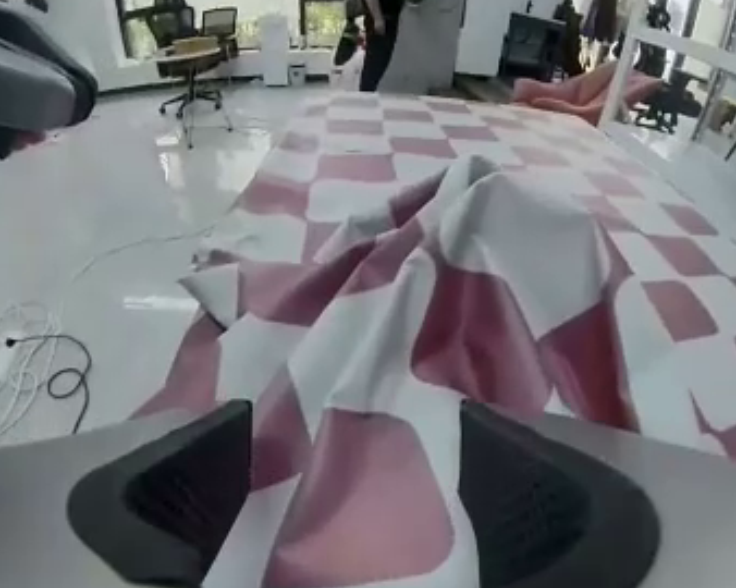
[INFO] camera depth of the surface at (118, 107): 2.77 m.
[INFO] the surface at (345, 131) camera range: 0.42 m.
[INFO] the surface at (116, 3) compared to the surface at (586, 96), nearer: The surface at (586, 96).
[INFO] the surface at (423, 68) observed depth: 3.16 m.
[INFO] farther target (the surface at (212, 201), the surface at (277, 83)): The surface at (277, 83).
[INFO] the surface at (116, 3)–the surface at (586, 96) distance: 5.25 m.
